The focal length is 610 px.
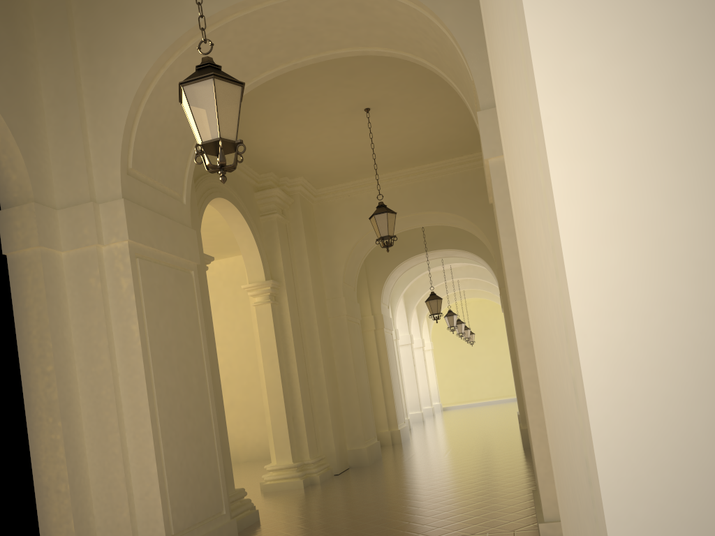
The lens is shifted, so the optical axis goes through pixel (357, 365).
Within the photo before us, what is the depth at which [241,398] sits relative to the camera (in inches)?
783

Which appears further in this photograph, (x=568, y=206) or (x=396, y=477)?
(x=396, y=477)

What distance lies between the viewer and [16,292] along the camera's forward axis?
6.01m

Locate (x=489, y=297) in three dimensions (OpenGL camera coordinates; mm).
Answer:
(7444, 3819, -34403)

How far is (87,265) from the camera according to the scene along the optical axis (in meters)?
6.16

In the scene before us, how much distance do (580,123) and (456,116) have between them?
38.0ft

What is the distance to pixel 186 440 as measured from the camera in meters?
6.70

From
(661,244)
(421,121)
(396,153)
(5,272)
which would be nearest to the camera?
(661,244)

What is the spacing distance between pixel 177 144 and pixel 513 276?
4278mm

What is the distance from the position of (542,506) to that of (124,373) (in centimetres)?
419

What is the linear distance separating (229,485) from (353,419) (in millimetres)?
5561

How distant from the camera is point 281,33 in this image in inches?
256

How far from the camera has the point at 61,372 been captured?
5.98m

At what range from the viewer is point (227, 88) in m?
4.12

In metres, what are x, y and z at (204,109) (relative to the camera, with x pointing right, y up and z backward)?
(-1.02, 1.71, -4.10)

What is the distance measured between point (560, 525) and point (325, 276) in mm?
10350

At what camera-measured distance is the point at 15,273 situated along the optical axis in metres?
6.01

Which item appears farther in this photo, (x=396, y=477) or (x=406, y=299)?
(x=406, y=299)

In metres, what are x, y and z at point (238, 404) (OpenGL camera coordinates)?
(-3.88, -1.27, -19.93)

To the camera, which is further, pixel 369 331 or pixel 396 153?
pixel 369 331

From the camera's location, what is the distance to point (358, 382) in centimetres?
1464

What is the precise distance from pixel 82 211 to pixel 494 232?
957 centimetres

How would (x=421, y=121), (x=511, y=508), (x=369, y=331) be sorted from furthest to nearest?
(x=369, y=331), (x=421, y=121), (x=511, y=508)
